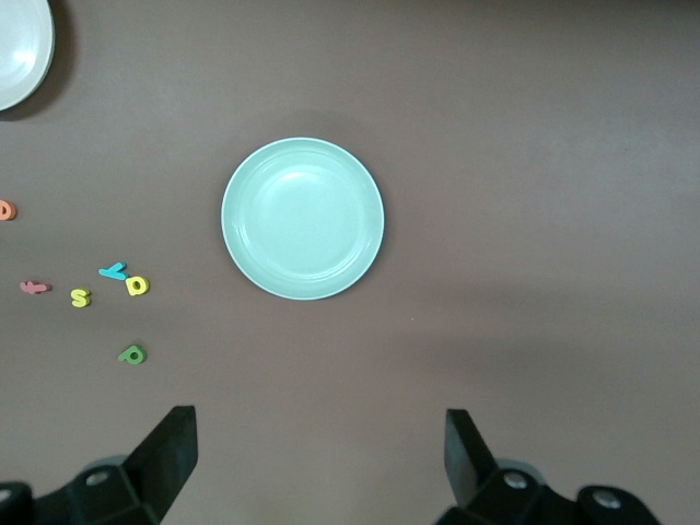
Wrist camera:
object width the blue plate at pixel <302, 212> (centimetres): 20
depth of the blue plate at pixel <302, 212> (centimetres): 54
